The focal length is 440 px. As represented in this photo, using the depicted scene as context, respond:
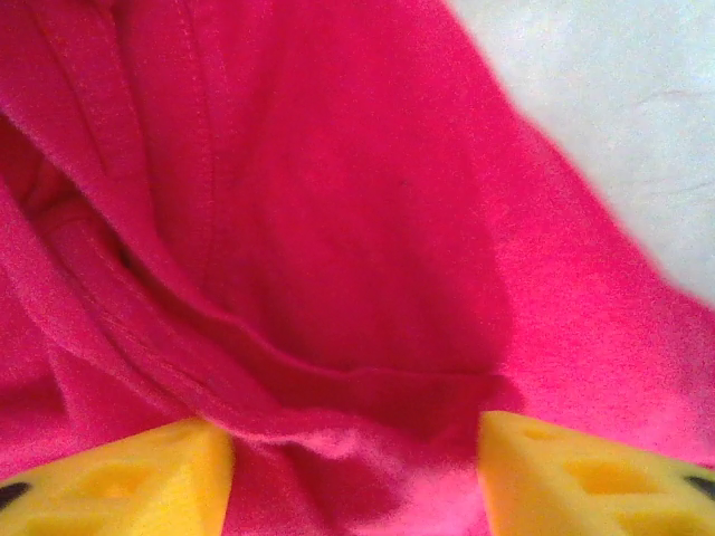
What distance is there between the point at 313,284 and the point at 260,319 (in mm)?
18

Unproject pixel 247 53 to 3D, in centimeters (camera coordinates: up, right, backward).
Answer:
(5.0, -2.4, -10.0)

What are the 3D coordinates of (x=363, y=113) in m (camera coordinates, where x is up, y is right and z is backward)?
(0.039, 0.003, -0.109)

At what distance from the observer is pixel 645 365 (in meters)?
0.147

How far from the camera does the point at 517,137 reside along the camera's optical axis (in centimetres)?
12.6

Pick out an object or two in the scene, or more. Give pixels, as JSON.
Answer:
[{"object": "stitched hem", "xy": [208, 145]}]

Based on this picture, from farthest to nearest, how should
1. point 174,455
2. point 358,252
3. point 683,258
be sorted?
point 683,258, point 358,252, point 174,455

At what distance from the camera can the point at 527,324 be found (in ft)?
0.448

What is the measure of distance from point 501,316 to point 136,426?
10.5 centimetres

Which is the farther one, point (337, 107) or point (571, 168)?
point (571, 168)

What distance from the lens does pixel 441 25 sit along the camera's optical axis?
11.2 cm

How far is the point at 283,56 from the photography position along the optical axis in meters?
0.104

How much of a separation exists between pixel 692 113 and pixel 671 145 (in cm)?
1.1

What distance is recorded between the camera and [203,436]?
7.9cm

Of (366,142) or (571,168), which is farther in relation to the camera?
(571,168)

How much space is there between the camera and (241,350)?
4.45 inches

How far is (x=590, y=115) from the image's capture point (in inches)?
5.25

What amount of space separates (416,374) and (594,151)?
0.090 meters
